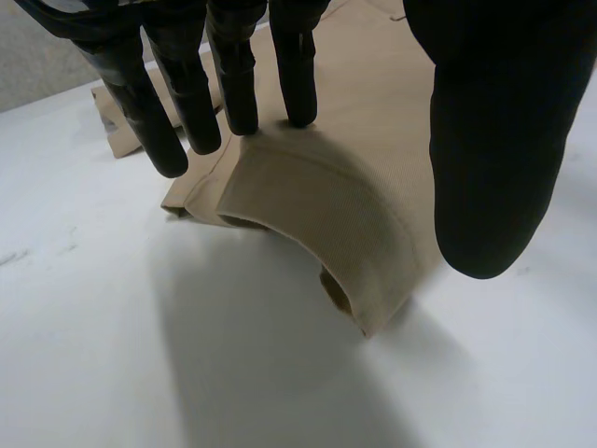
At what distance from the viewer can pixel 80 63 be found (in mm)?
680

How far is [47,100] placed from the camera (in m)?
0.66

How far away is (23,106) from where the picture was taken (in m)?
0.66

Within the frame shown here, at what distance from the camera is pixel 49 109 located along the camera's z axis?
2.060 ft

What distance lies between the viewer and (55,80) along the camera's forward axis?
0.68 meters

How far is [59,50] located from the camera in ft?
2.15
